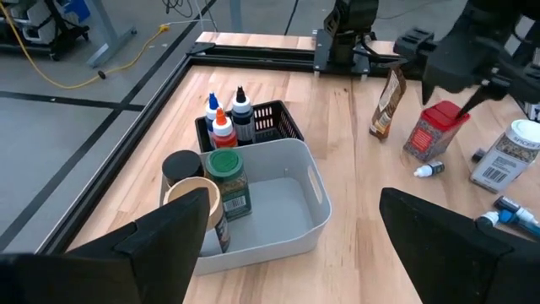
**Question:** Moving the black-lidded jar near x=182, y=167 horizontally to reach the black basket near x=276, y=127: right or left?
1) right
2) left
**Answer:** 1

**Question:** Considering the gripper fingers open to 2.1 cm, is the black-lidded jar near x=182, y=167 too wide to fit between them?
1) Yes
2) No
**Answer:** 1

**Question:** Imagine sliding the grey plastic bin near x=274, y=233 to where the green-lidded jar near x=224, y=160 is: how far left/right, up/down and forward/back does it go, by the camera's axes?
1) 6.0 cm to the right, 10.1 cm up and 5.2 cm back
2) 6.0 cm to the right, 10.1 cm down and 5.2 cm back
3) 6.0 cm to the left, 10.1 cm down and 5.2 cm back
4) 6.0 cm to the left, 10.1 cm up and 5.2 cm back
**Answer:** 4

